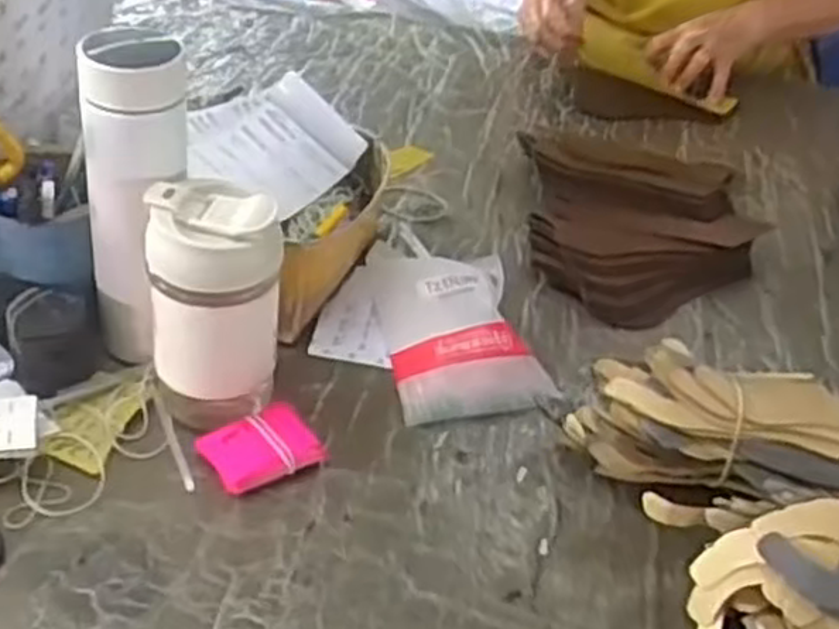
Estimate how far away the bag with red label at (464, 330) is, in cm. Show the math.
Edges: (442, 257), (482, 416)
Real span ≈ 12.5 cm
Span in pixels = √((482 − 442)² + (416 − 257)²) = 164 px
Focal length ≈ 980 px
Distance from the camera = focal length × real span / span in pixels = 980 × 12.5 / 164 = 74.7 cm
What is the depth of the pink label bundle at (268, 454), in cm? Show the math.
Edges: (215, 473), (310, 428)
Real span ≈ 6.9 cm
Span in pixels = √((310 − 215)² + (473 − 428)²) = 105 px
Distance from the camera = focal length × real span / span in pixels = 980 × 6.9 / 105 = 64.4 cm
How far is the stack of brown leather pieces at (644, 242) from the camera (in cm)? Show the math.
Edges: (528, 227), (771, 227)
Real span ≈ 22.5 cm
Span in pixels = 771 − 528 = 243 px
Distance from the camera = focal length × real span / span in pixels = 980 × 22.5 / 243 = 90.7 cm
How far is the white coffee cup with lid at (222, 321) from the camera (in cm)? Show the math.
Edges: (209, 178), (209, 430)
Real span ≈ 16.4 cm
Span in pixels = 430 − 178 = 252 px
Distance from the camera = focal length × real span / span in pixels = 980 × 16.4 / 252 = 63.8 cm
